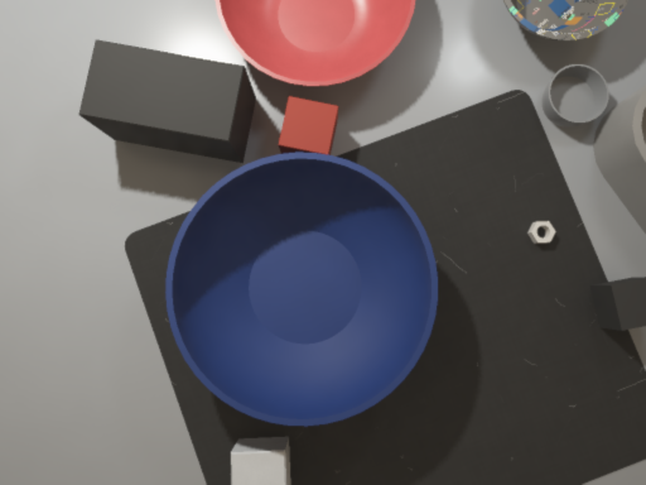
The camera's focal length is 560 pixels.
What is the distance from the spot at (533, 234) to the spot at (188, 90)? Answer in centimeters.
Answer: 27.5
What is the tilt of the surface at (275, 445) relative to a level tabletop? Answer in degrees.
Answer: 89
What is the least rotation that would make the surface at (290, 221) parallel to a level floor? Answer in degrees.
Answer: 32
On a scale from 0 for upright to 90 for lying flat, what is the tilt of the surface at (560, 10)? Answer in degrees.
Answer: 90
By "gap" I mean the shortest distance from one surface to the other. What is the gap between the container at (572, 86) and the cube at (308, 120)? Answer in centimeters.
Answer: 16.0
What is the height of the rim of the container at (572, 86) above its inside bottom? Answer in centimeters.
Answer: 1.7
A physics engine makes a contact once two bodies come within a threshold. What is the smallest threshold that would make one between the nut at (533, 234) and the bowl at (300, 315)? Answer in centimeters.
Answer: 9.8
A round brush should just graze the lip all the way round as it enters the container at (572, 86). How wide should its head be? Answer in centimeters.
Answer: 4.3
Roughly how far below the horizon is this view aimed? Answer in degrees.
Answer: 85
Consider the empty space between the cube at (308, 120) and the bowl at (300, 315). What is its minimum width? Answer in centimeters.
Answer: 1.2
